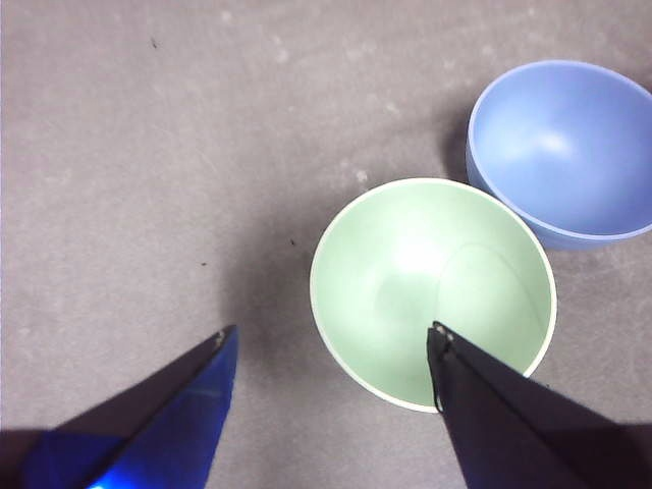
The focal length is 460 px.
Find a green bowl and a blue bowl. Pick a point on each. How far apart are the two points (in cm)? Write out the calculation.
Green bowl: at (433, 289), depth ≈ 35.7 cm
Blue bowl: at (565, 154), depth ≈ 39.2 cm
Difference across the image ≈ 16.2 cm
Depth difference = 39.2 − 35.7 = 3.5 cm
Straight-line distance = √(difference across the image² + depth difference²) = √(16.2² + 3.5²) = 16.6 cm
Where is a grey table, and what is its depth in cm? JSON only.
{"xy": [154, 154], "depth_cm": 42.2}
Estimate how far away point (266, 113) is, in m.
0.44
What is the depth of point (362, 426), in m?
0.33
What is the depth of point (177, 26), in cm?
48.2
